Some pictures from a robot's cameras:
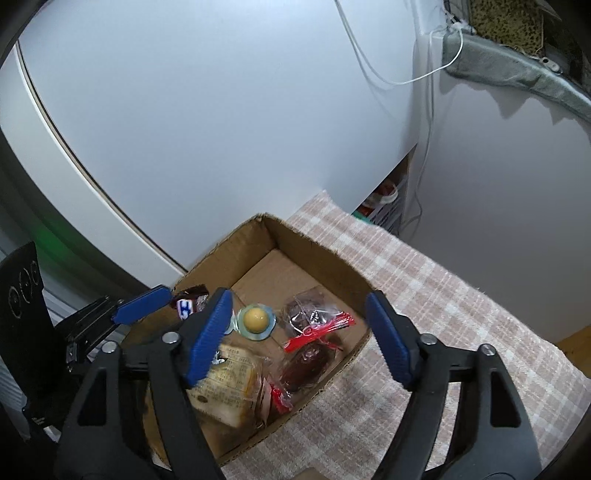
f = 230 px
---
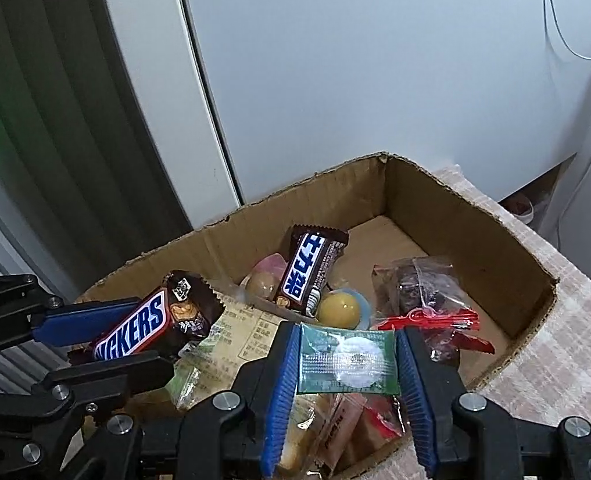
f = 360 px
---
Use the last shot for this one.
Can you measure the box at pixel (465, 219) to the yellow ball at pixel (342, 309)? 3.8 inches.
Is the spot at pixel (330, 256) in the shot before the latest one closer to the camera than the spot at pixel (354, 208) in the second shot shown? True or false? True.
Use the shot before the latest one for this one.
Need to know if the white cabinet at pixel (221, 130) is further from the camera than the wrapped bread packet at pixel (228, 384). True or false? True.
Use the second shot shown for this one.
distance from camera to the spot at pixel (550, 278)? 6.1 inches.
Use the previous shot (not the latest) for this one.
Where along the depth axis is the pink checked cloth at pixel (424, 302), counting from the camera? 7.7 inches.
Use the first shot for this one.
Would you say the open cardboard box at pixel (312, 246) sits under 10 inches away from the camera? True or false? True.
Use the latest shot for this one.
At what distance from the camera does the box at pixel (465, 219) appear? 8.2 inches.
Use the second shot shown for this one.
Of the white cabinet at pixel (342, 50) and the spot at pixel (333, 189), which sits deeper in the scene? The spot at pixel (333, 189).
